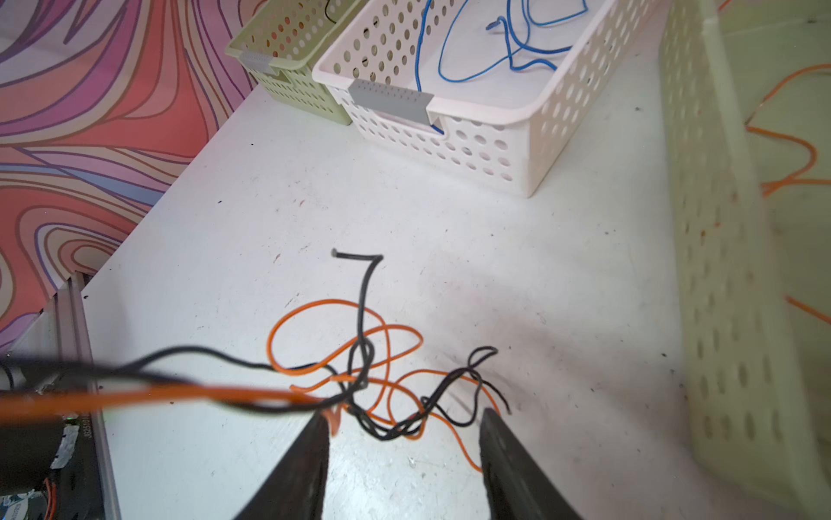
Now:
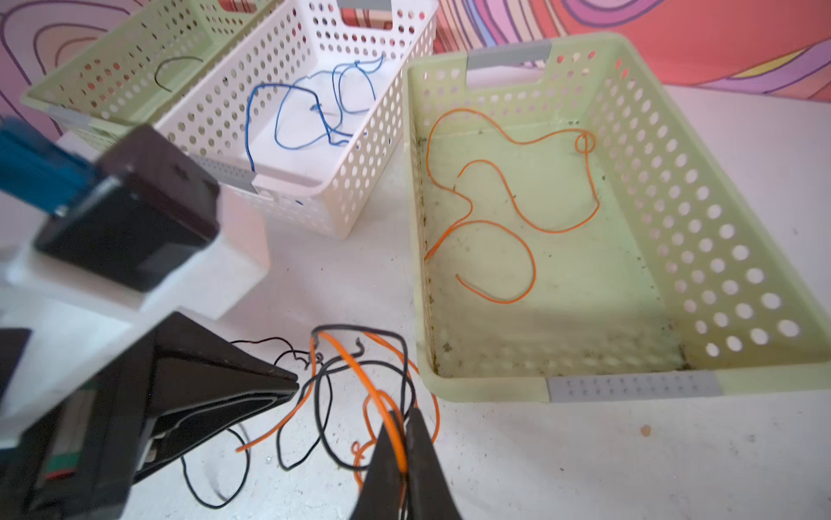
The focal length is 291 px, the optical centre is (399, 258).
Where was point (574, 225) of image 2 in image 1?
out of view
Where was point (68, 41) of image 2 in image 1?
[260, 0]
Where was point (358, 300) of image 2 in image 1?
[546, 285]
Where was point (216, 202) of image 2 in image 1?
moved
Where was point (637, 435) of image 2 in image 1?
out of view
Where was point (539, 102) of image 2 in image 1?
out of view
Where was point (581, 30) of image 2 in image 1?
out of view
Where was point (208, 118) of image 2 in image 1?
[373, 47]
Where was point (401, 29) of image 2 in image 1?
out of view
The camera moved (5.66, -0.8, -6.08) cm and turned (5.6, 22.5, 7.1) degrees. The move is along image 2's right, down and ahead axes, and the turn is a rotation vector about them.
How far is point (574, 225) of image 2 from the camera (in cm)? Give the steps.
Match in image 1: out of view, so can't triangulate
Depth ≈ 27.7 cm
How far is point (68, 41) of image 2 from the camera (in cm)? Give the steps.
Match in image 1: (260, 0)
Lens distortion: small, but non-square pixels can throw off triangulation
Depth ≈ 47.6 cm
